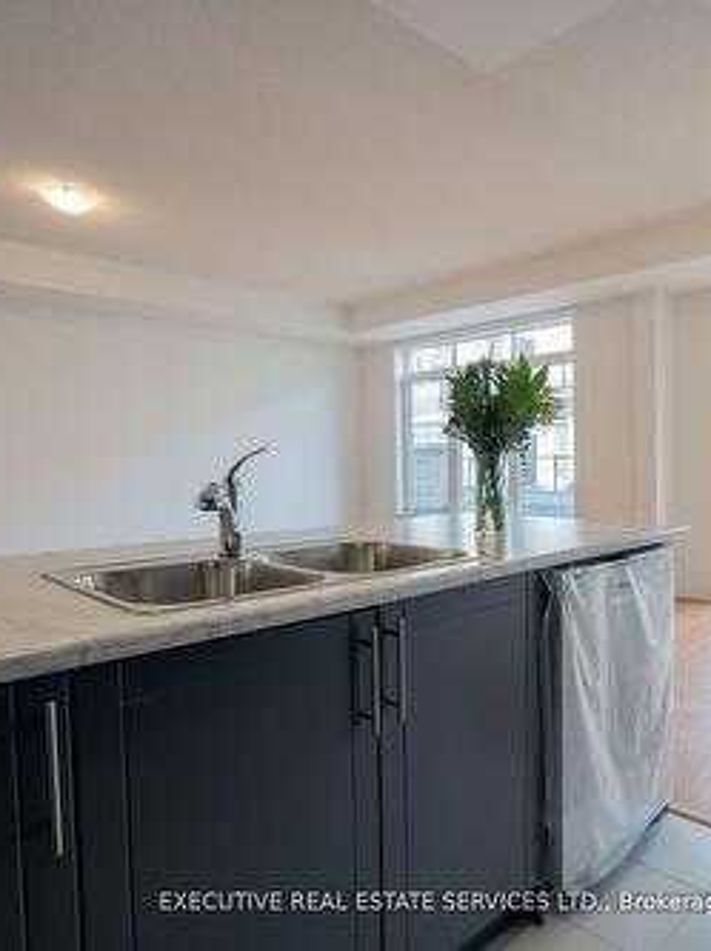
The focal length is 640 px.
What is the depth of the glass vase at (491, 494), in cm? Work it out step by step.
Endpoints: (490, 455), (489, 534)
True size ≈ 26.2 cm
Size in pixels = √((490 - 489)² + (534 - 455)²) = 79 px
Depth = focal length × true size / size in pixels = 640 × 26.2 / 79 = 212.3 cm
